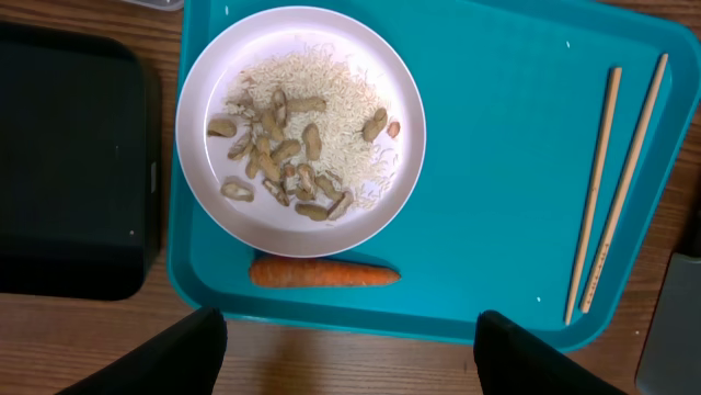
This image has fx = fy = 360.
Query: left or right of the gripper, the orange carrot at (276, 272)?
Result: Left.
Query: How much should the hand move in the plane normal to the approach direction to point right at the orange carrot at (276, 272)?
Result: Shift 6.0 centimeters to the left and 10.8 centimeters down.
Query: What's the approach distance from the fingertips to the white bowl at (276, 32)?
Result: The white bowl at (276, 32) is 21.3 centimeters ahead.
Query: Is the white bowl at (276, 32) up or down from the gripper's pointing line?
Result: In gripper coordinates, pointing straight at the white bowl at (276, 32) requires the gripper to move up.
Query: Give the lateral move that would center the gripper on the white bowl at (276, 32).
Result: About 5.4 centimeters to the left, I think.
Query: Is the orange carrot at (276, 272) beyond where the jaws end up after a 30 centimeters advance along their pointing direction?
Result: No
